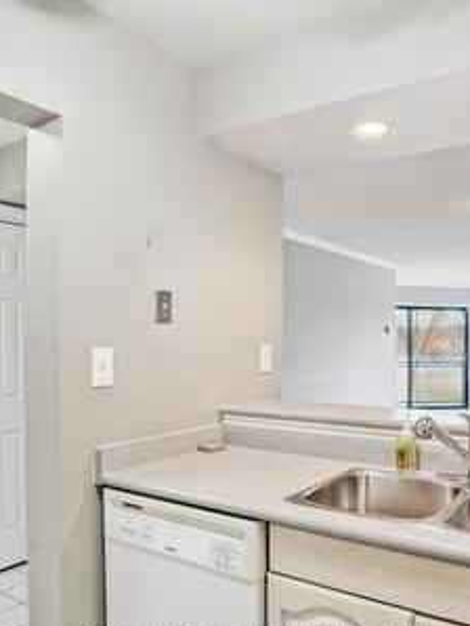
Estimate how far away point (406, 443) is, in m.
1.66
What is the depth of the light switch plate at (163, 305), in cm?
180.9
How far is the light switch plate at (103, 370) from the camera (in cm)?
161.0
